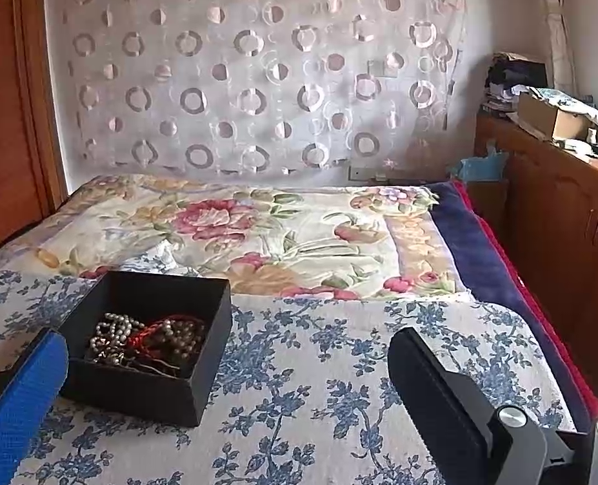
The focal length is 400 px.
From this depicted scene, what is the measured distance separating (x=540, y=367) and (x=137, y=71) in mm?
2237

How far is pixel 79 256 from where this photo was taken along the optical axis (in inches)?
38.48

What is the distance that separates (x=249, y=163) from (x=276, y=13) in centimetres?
85.2

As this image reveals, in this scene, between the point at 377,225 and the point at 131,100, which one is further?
the point at 131,100

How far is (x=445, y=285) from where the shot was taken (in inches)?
37.38

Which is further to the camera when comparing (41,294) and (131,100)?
(131,100)

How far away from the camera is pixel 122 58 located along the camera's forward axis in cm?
189.4

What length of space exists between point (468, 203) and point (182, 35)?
5.381ft

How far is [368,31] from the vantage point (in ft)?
6.10

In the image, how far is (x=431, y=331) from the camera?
1.247ft

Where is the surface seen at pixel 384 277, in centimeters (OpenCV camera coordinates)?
(21.6, 8.9, 97.8)

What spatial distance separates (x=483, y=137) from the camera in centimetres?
199.6

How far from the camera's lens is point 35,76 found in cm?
112.4

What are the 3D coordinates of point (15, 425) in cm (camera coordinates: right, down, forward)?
(-6.0, 4.2, 6.5)

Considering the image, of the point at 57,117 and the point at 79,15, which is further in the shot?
the point at 57,117

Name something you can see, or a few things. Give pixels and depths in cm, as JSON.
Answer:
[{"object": "box", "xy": [133, 391], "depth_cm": 25.6}, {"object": "jewelry", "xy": [143, 336], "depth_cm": 31.8}]

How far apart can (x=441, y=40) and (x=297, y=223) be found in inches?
55.97

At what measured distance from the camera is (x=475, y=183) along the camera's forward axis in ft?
5.64
